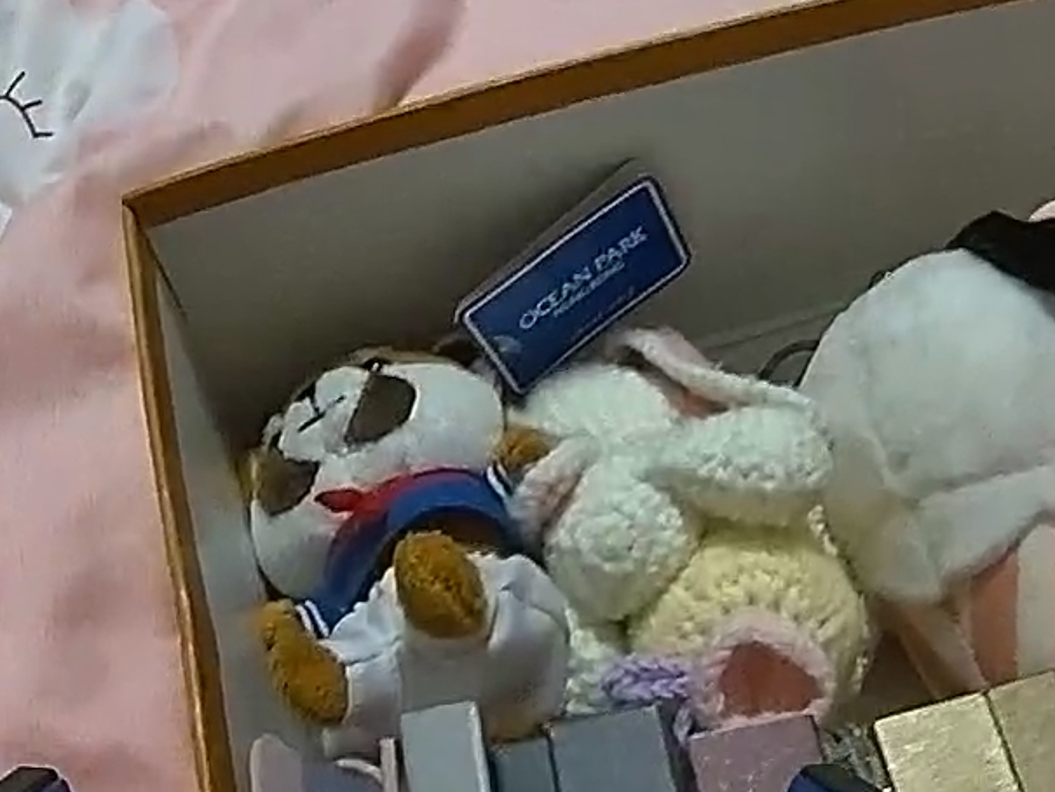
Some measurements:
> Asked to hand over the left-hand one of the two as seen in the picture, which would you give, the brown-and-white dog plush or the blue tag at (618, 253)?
the brown-and-white dog plush
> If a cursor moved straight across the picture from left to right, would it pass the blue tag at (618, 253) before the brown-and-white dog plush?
no
